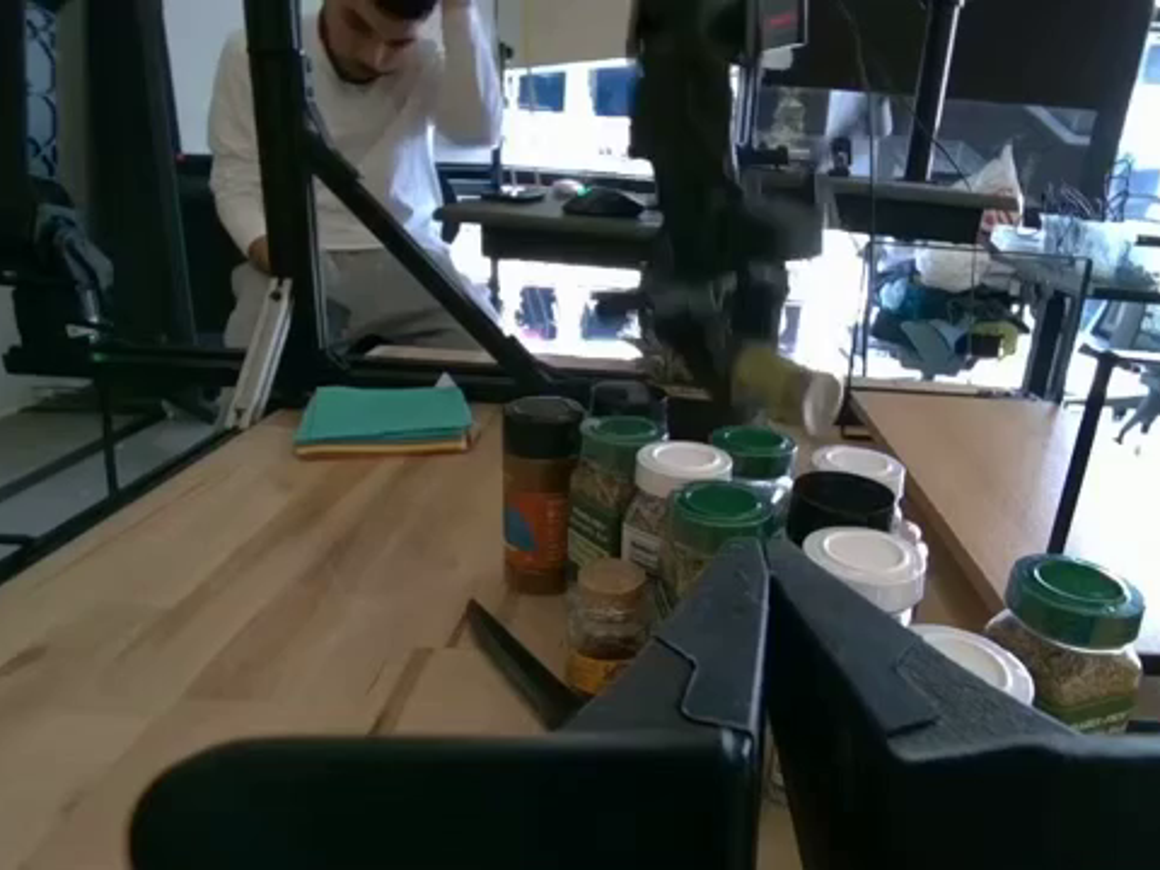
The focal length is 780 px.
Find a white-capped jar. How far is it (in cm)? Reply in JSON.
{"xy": [871, 557], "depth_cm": 28.2}
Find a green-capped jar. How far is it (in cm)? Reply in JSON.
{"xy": [617, 436], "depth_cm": 38.6}
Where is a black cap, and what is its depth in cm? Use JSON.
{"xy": [542, 419], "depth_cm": 41.4}
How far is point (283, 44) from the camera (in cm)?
63.9
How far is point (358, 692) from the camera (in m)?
0.349
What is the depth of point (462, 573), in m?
0.447
